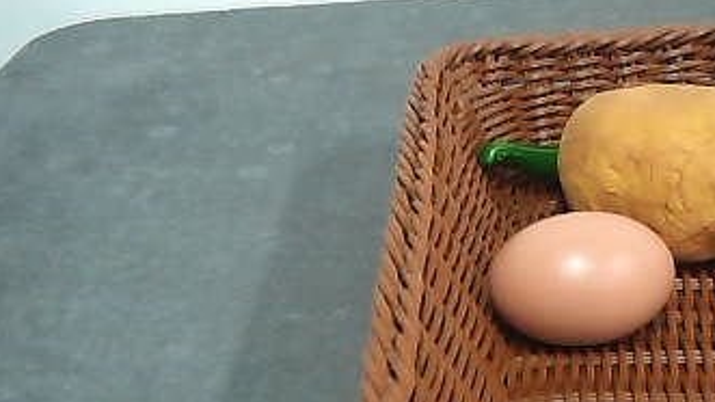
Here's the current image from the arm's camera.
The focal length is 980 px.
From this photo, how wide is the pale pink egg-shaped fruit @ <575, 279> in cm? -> About 5.9 cm across.
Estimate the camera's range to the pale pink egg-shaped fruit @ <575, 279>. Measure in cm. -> The depth is 30.4 cm.
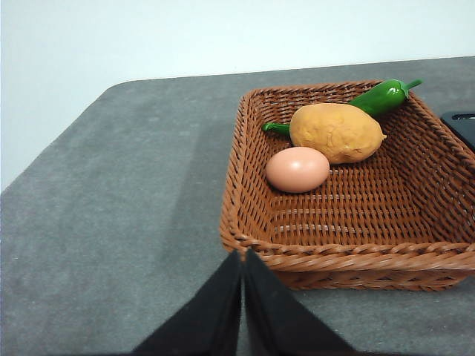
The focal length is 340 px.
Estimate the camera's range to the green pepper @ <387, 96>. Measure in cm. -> The depth is 36.6 cm.
